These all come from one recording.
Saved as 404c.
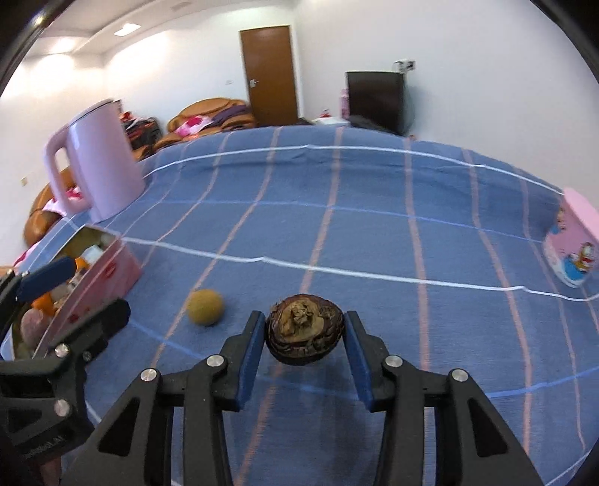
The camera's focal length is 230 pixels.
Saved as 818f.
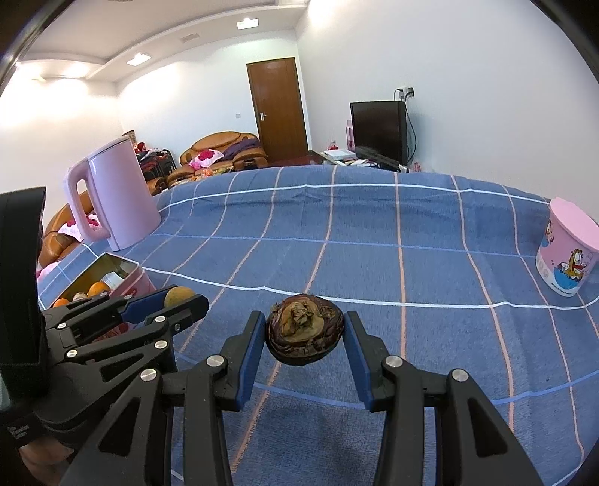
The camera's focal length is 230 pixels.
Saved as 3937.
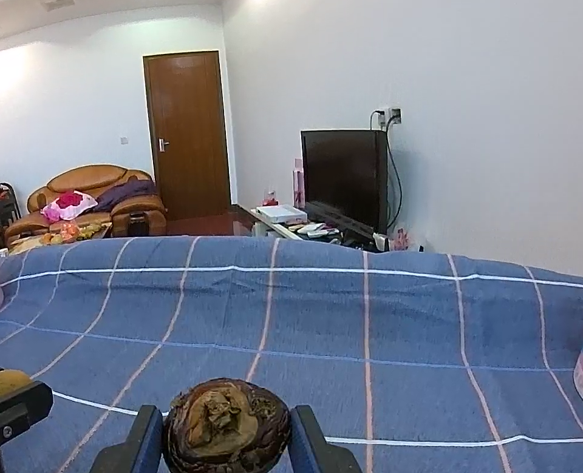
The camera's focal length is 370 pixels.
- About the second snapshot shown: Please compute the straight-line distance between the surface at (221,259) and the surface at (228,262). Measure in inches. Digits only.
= 0.6
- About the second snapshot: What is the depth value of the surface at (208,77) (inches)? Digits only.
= 113.0
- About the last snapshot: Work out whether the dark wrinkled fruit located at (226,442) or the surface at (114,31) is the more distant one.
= surface at (114,31)
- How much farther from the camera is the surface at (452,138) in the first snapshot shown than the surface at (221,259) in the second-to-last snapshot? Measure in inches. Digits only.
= 26.1
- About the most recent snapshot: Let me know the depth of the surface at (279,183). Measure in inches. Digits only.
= 122.7
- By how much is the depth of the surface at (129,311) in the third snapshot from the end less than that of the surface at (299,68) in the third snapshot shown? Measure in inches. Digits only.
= 91.3
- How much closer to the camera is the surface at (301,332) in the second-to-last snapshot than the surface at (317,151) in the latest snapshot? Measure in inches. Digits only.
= 75.1
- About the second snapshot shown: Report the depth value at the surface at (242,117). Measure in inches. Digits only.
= 136.9
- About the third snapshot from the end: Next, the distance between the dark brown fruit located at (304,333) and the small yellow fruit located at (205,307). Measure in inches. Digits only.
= 3.1
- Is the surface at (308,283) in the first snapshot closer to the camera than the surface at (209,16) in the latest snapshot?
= Yep.
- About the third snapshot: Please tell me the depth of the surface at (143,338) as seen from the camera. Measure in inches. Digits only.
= 12.3
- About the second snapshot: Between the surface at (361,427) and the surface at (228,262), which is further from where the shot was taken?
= surface at (228,262)
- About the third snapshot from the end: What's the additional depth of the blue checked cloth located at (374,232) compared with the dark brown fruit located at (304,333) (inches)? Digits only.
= 4.2
